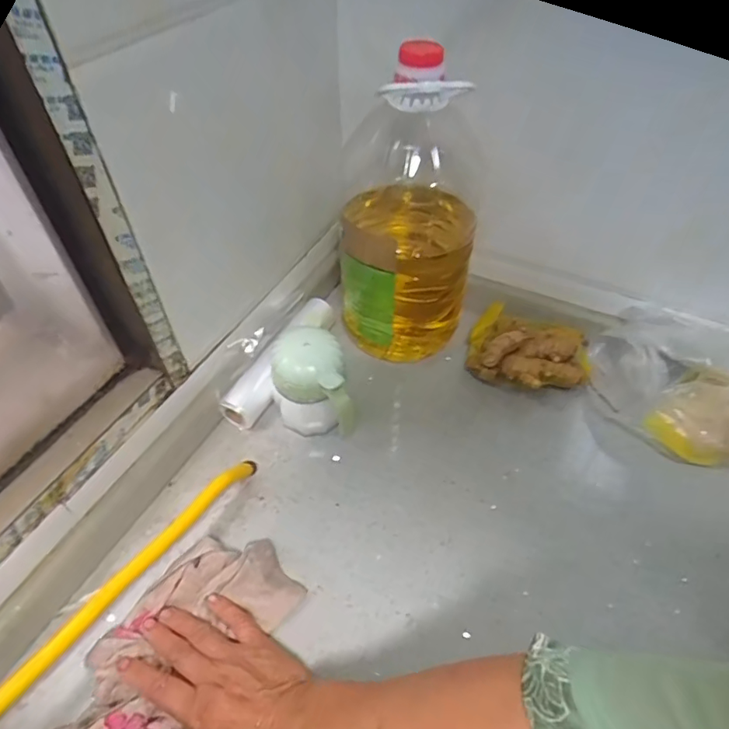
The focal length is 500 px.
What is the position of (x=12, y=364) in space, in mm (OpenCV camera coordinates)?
(-389, 0, 549)

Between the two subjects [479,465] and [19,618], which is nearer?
[19,618]

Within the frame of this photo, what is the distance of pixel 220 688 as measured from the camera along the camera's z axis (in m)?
0.387

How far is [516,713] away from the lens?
0.282 m

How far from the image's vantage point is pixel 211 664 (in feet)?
1.321

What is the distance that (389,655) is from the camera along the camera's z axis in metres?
0.438

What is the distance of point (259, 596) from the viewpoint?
17.85 inches

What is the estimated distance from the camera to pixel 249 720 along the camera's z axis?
1.213ft

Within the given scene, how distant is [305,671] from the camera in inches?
16.08

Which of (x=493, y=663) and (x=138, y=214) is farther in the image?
(x=138, y=214)

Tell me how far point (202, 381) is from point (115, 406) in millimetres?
106

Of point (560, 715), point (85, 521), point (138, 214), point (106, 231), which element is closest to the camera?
point (560, 715)

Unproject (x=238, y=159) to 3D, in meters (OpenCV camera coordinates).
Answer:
(-0.163, -0.266, 0.646)

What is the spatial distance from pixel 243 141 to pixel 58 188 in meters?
0.314

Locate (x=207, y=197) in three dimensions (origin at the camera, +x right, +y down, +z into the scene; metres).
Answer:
(-0.219, -0.233, 0.693)

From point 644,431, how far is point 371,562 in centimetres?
33.9

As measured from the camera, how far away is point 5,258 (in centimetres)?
53.2

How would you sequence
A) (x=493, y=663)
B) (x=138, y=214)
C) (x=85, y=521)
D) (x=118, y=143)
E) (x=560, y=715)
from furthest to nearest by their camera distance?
(x=138, y=214) > (x=118, y=143) > (x=85, y=521) > (x=493, y=663) > (x=560, y=715)

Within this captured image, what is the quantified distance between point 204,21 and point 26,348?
407mm

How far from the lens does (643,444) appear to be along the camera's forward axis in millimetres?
563

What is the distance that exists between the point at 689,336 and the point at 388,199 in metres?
0.376

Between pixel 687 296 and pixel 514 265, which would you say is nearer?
pixel 687 296

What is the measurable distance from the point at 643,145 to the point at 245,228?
523mm
